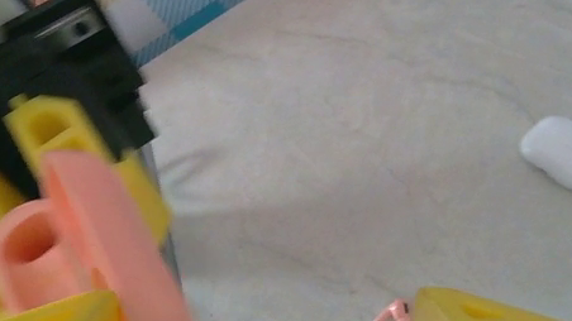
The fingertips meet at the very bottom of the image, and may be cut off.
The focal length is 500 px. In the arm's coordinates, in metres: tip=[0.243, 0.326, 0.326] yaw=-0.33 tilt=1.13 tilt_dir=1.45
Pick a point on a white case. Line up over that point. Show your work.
White case: at (568, 153)
Where the gripper would land: below the image
Error right in the image ~ 0.124 m
Error up in the image ~ 0.176 m
Image right, in the arm's axes = (cos(yaw), sin(yaw)) = (cos(-0.33), sin(-0.33)) = (0.946, -0.324)
Image up, in the arm's axes = (-sin(yaw), cos(yaw)) = (0.324, 0.946)
Move = error right * image right + error up * image up = 0.124 * (0.946, -0.324) + 0.176 * (0.324, 0.946) = (0.174, 0.126) m
Goal = tip + move = (0.243, 0.326) + (0.174, 0.126) = (0.417, 0.452) m
Length of the move = sqrt(0.174**2 + 0.126**2) = 0.215 m
Lined up before moving (within 0.02 m)? 0.215 >= 0.02, so no
